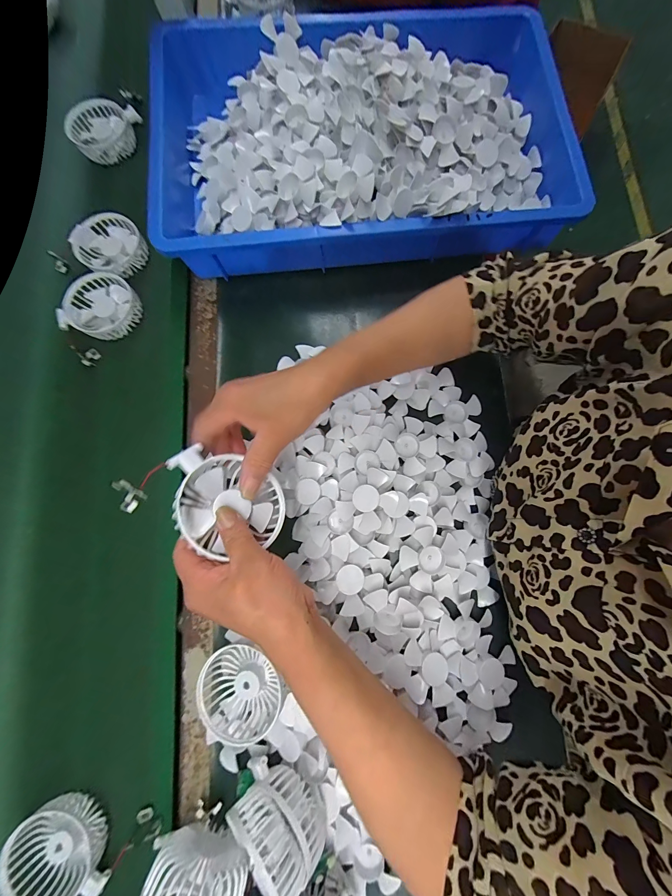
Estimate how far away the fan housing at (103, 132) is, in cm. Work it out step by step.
Opposite edges: (63, 123), (142, 123)
Physical size: about 12.3 cm
Size in the image = 142 - 63 = 79 px
Focal length: about 320 px
Depth = focal length * physical size / size in the image = 320 * 12.3 / 79 = 49.8 cm
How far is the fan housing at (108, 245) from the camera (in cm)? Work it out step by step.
Opposite edges: (69, 245), (148, 245)
Physical size: about 11.4 cm
Size in the image = 148 - 69 = 79 px
Depth = focal length * physical size / size in the image = 320 * 11.4 / 79 = 46.2 cm
